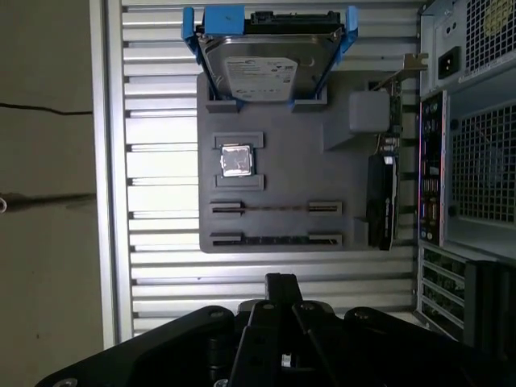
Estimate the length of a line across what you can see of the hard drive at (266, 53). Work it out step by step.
Actual size ≈ 10.9 cm
Opposite edges: (194, 53), (342, 54)
Size in the image = √((342 − 194)² + (54 − 53)²) = 148 px
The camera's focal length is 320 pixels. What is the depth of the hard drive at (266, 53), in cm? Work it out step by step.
Distance from the camera = focal length × actual size ÷ size in the image = 320 × 10.9 ÷ 148 = 23.6 cm
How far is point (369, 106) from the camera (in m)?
0.23
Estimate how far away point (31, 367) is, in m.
1.21
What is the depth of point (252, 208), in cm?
36.4
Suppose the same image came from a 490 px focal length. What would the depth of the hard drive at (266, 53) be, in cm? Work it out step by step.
Distance from the camera = focal length × actual size ÷ size in the image = 490 × 10.9 ÷ 148 = 36.1 cm
